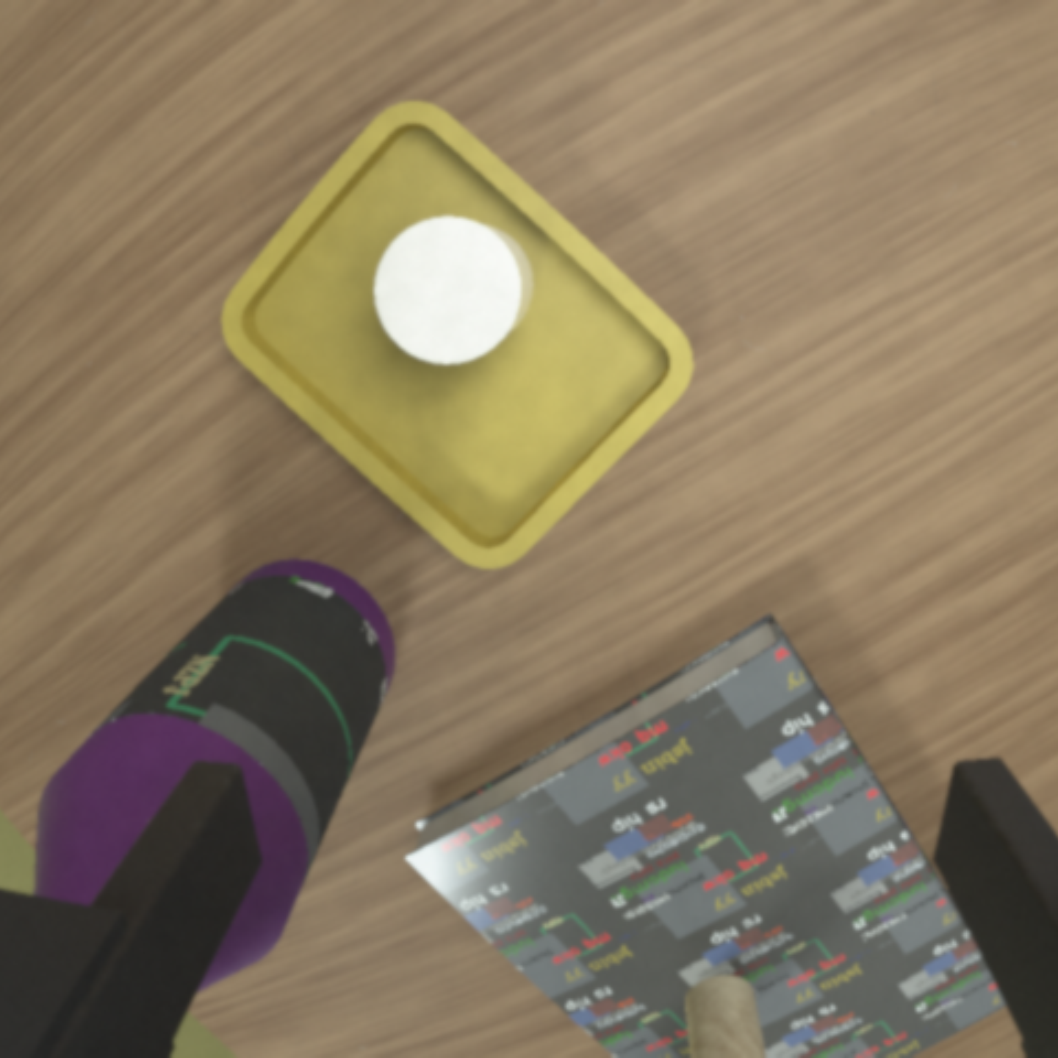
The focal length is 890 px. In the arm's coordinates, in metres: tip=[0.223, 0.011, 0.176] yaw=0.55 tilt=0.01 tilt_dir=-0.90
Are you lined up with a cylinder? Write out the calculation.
Cylinder: at (452, 289)
Going straight down, the gripper lands at: (595, 472)
Gap right in the image ≈ -0.033 m
Gap up in the image ≈ 0.055 m
Image right, in the arm's axes = (cos(yaw), sin(yaw)) = (cos(0.55), sin(0.55)) = (0.853, 0.523)
Image up, in the arm's axes = (-sin(yaw), cos(yaw)) = (-0.523, 0.853)
Move = gap right * image right + gap up * image up = -0.033 * (0.853, 0.523) + 0.055 * (-0.523, 0.853) = (-0.057, 0.030) m
Target = tip + move = (0.223, 0.011) + (-0.057, 0.030) = (0.166, 0.041) m
Length of the move = sqrt((-0.057)^2 + 0.030^2) = 0.064 m
Lined up (within 0.02 m)? 0.064 >= 0.02, so no
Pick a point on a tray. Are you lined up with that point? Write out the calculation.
Tray: at (488, 413)
Going straight down, the gripper lands at: (595, 472)
Gap right in the image ≈ -0.031 m
Gap up in the image ≈ 0.019 m
Image right, in the arm's axes = (cos(yaw), sin(yaw)) = (cos(0.55), sin(0.55)) = (0.853, 0.523)
Image up, in the arm's axes = (-sin(yaw), cos(yaw)) = (-0.523, 0.853)
Move = gap right * image right + gap up * image up = -0.031 * (0.853, 0.523) + 0.019 * (-0.523, 0.853) = (-0.036, 0.000) m
Target = tip + move = (0.223, 0.011) + (-0.036, 0.000) = (0.187, 0.011) m
Length of the move = sqrt((-0.036)^2 + 0.000^2) = 0.036 m
Lined up (within 0.02 m)? 0.036 >= 0.02, so no
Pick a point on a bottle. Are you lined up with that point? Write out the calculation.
Bottle: at (250, 706)
Going straight down, the gripper lands at: (595, 472)
Gap right in the image ≈ -0.078 m
Gap up in the image ≈ -0.032 m
Image right, in the arm's axes = (cos(yaw), sin(yaw)) = (cos(0.55), sin(0.55)) = (0.853, 0.523)
Image up, in the arm's axes = (-sin(yaw), cos(yaw)) = (-0.523, 0.853)
Move = gap right * image right + gap up * image up = -0.078 * (0.853, 0.523) + (-0.032) * (-0.523, 0.853) = (-0.050, -0.068) m
Target = tip + move = (0.223, 0.011) + (-0.050, -0.068) = (0.173, -0.057) m
Length of the move = sqrt((-0.050)^2 + (-0.068)^2) = 0.084 m
Lined up (within 0.02 m)? 0.084 >= 0.02, so no
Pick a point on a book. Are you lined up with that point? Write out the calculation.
Book: at (715, 871)
Going straight down, the gripper lands at: (595, 472)
Gap right in the image ≈ 0.040 m
Gap up in the image ≈ -0.131 m
Image right, in the arm's axes = (cos(yaw), sin(yaw)) = (cos(0.55), sin(0.55)) = (0.853, 0.523)
Image up, in the arm's axes = (-sin(yaw), cos(yaw)) = (-0.523, 0.853)
Move = gap right * image right + gap up * image up = 0.040 * (0.853, 0.523) + (-0.131) * (-0.523, 0.853) = (0.103, -0.091) m
Target = tip + move = (0.223, 0.011) + (0.103, -0.091) = (0.326, -0.080) m
Length of the move = sqrt(0.103^2 + (-0.091)^2) = 0.137 m
Lined up (within 0.02 m)? 0.137 >= 0.02, so no
